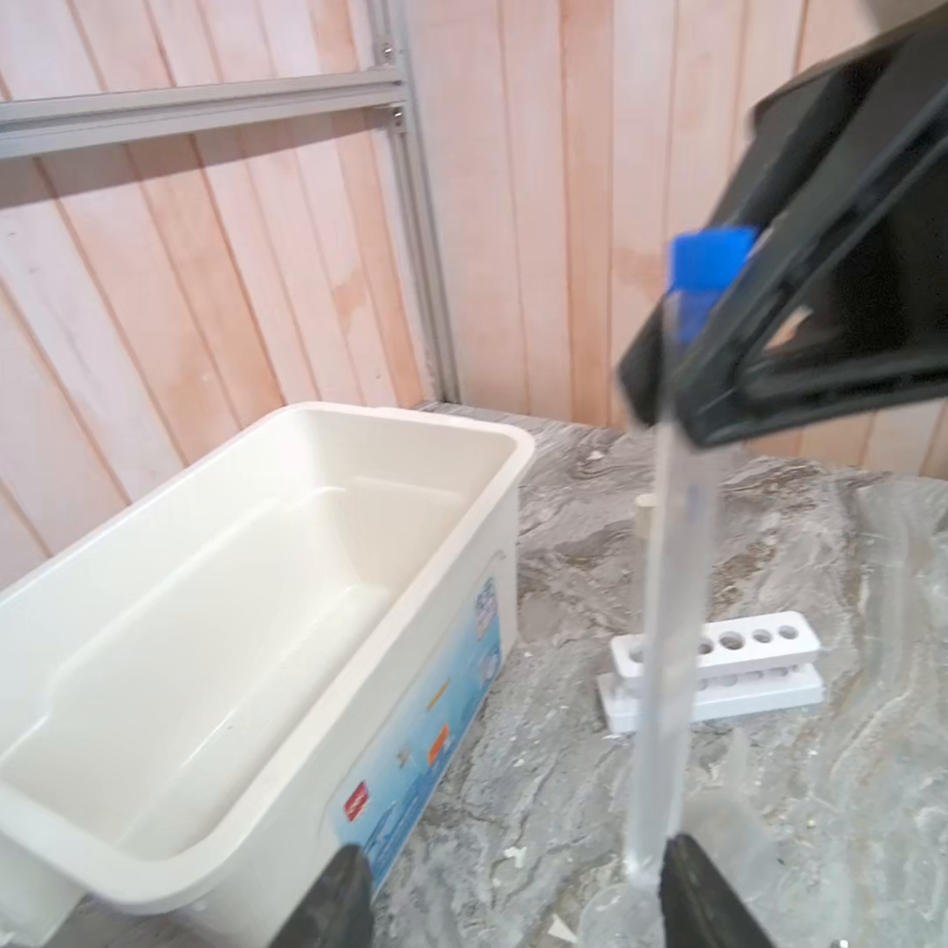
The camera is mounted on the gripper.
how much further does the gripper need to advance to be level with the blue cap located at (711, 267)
I'd say 65 mm.
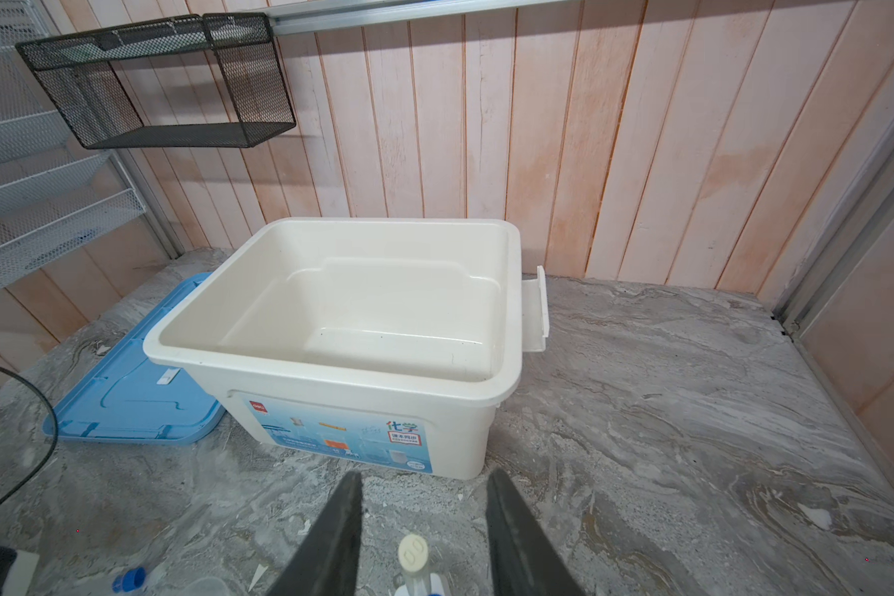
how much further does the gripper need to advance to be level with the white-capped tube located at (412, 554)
I'd say 33 mm.
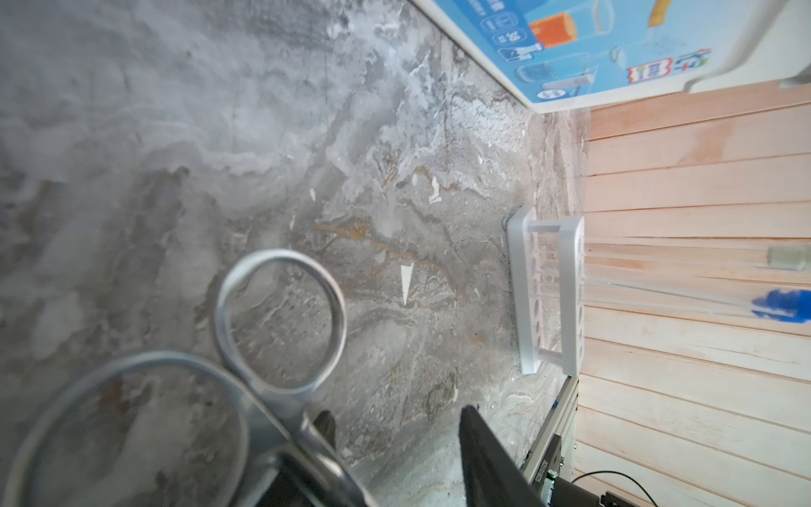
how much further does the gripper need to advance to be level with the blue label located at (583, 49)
I'd say 101 mm.
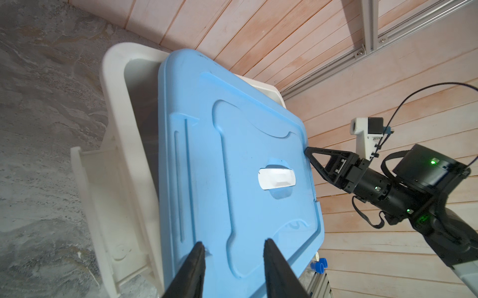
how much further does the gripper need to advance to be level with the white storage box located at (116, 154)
I'd say 50 mm.
